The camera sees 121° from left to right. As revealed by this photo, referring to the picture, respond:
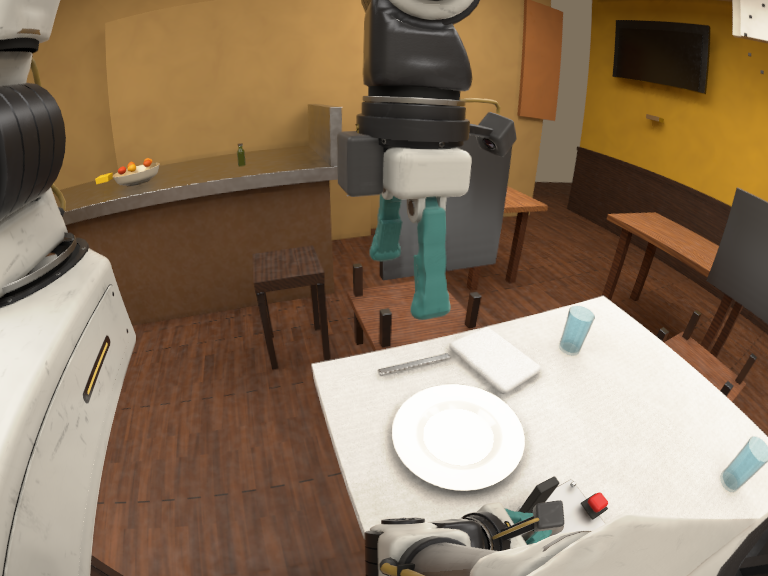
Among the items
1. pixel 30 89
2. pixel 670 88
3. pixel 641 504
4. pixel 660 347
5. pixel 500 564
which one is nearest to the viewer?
pixel 500 564

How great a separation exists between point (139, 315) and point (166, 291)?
11.59 inches

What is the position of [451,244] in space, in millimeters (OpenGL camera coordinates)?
(214, 138, -1134)

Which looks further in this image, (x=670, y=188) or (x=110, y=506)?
(x=670, y=188)

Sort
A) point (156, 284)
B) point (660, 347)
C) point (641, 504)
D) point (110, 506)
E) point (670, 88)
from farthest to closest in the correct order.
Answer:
1. point (670, 88)
2. point (156, 284)
3. point (110, 506)
4. point (660, 347)
5. point (641, 504)

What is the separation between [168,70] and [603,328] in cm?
316.3

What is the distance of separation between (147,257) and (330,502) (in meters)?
1.778

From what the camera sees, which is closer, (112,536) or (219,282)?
(112,536)

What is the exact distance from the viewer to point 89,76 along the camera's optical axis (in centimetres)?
195.1

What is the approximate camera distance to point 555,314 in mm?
1023

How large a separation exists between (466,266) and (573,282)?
6.623 feet

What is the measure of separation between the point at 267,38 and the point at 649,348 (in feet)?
9.999

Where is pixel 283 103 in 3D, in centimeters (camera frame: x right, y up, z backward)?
(-80.5, 147.8, -258.0)

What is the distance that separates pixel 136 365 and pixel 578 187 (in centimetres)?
510.3

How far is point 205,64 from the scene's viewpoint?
2200mm

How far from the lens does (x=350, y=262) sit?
294.6 centimetres

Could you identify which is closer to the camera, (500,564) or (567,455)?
(500,564)

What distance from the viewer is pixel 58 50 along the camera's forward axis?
1.691 m

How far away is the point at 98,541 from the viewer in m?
0.869

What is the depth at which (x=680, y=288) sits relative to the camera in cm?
270.8

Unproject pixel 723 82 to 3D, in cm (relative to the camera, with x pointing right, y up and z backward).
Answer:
(334.3, 202.3, -202.9)

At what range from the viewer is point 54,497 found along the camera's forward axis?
9.7 cm

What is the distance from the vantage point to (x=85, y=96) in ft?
6.627
